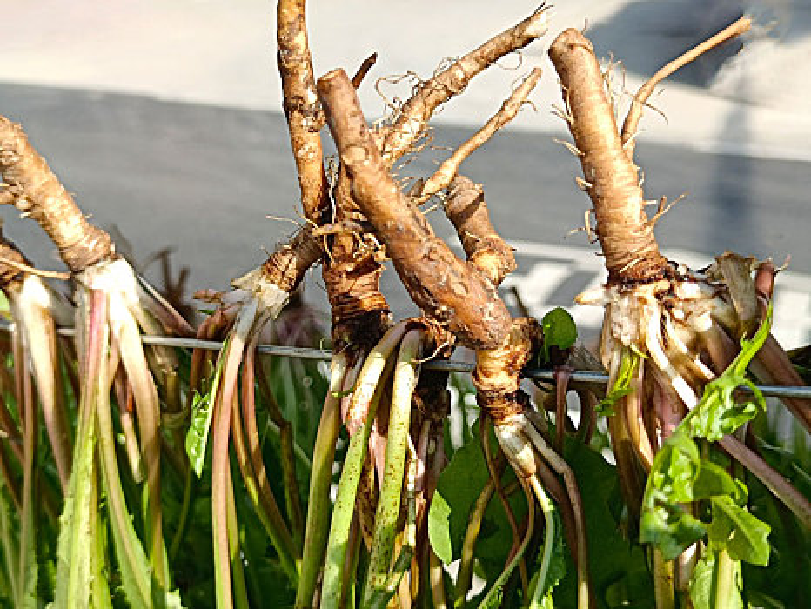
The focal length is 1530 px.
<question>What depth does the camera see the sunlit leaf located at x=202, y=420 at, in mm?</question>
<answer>That's 460 millimeters.</answer>
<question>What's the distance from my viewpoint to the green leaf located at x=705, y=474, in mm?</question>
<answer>Close to 376 millimeters.</answer>
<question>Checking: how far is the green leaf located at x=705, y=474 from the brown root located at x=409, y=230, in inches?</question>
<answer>About 3.8 inches apart.</answer>
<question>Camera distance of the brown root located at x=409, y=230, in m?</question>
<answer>Around 0.393 meters.</answer>
